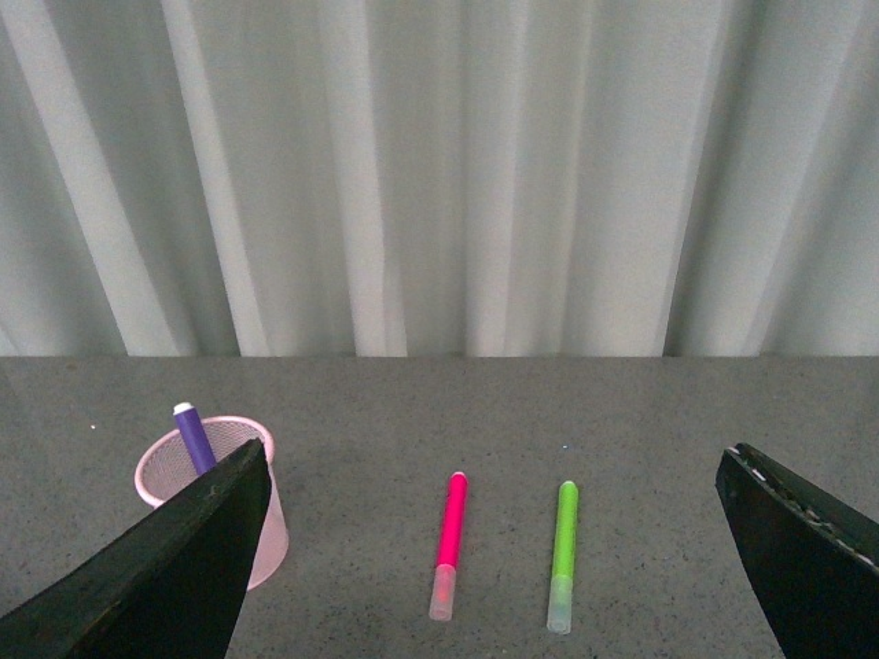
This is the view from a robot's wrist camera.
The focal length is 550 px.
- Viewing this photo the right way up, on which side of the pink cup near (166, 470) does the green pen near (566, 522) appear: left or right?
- Right
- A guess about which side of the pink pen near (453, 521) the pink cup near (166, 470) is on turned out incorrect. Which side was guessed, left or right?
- Right
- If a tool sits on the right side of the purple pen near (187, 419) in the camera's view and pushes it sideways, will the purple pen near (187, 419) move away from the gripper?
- Yes
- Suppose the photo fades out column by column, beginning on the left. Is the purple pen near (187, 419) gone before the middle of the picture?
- Yes
